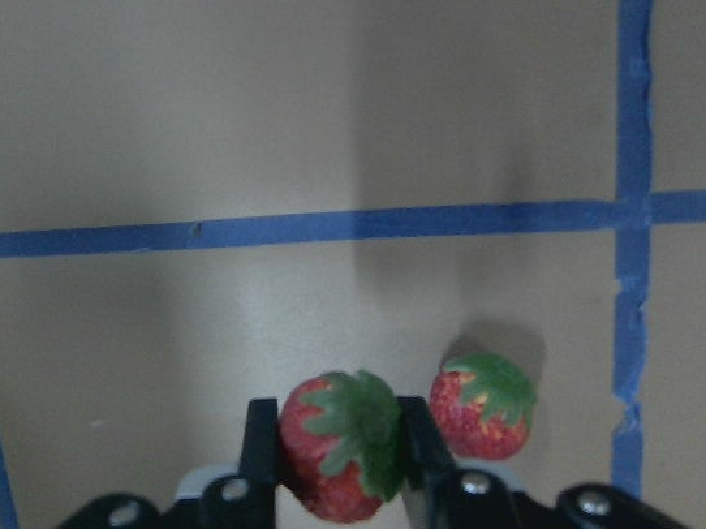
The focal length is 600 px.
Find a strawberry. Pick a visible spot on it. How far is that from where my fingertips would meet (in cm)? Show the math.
Where the fingertips would meet: at (336, 436), depth ≈ 16.0 cm
Strawberry: at (481, 404), depth ≈ 17.4 cm
Forward = object depth - fingertip depth = 17.4 - 16.0 = 1.4 cm
Right of the fingertips ≈ 4.3 cm
Down from the fingertips ≈ -0.4 cm
Total distance = √(forward² + right² + down²) = √(1.4² + 4.3² + (-0.4)²) = 4.5 cm
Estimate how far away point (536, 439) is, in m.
0.20
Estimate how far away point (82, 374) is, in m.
0.23
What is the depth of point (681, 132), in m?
0.17
